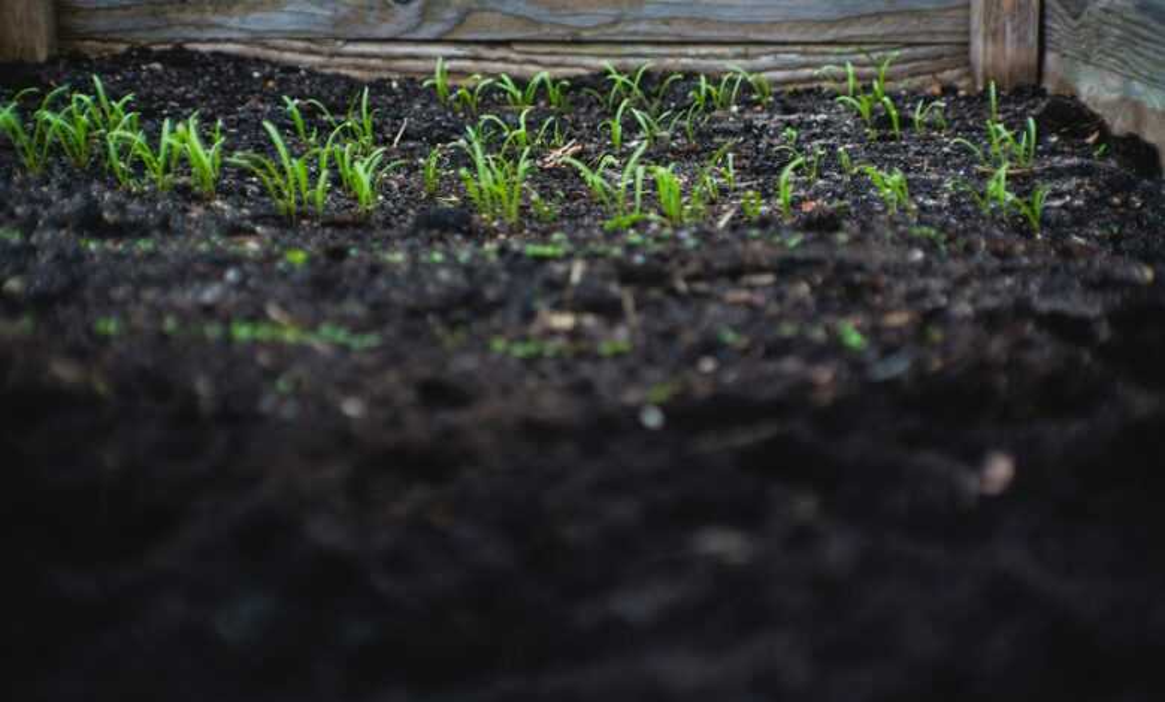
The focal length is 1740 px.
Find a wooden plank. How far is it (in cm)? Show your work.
Location: (601, 54)
Opposite edges: (63, 47), (967, 61)
Size in pixels = √((967 − 63)² + (61 − 47)²) = 904 px
Physical size ≈ 80.0 cm
Distance from the camera = focal length × physical size / size in pixels = 1740 × 80.0 / 904 = 154.0 cm
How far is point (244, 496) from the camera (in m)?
0.824
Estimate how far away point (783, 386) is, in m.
0.889
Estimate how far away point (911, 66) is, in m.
1.504
